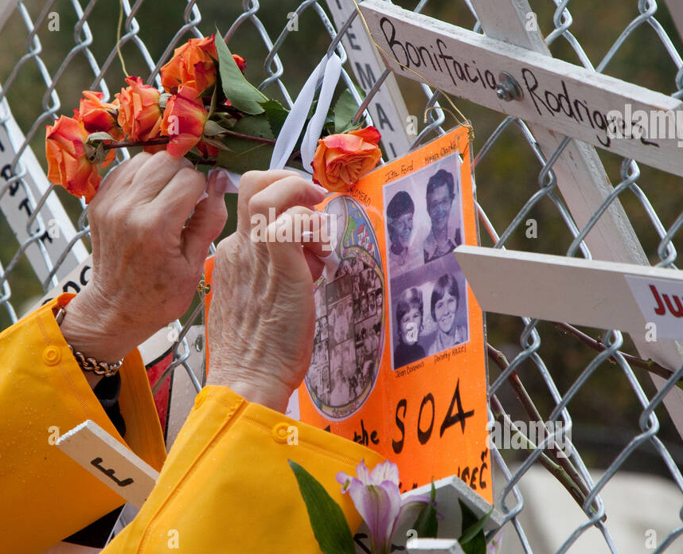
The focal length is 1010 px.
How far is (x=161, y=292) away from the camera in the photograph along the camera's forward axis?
137 centimetres

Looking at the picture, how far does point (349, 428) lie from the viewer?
4.06 feet

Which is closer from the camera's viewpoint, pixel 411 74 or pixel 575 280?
pixel 575 280

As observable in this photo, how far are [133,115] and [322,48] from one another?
5.83 m

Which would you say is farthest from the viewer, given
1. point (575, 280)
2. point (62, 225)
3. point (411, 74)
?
point (62, 225)

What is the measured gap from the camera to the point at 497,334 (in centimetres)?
891

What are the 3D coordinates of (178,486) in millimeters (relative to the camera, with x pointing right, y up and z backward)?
(-181, -233, -1121)

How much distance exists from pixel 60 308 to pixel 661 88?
827cm

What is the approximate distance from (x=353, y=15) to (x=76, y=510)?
795mm

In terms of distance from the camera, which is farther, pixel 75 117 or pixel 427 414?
pixel 75 117

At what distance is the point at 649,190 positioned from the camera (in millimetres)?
8743

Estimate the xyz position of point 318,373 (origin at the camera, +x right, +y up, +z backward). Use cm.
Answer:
(-3, -12, -130)

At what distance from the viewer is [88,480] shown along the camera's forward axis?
139cm

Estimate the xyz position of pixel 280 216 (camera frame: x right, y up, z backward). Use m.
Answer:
(-0.07, 0.07, -1.13)

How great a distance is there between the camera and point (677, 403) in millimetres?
1220

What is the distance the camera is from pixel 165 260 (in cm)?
135

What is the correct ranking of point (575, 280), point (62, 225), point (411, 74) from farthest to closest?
point (62, 225) → point (411, 74) → point (575, 280)

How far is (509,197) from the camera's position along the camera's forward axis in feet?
30.4

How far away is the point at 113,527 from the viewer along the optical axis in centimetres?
154

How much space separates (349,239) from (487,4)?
1.10ft

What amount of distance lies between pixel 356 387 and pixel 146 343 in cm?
53

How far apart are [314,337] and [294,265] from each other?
0.56 ft
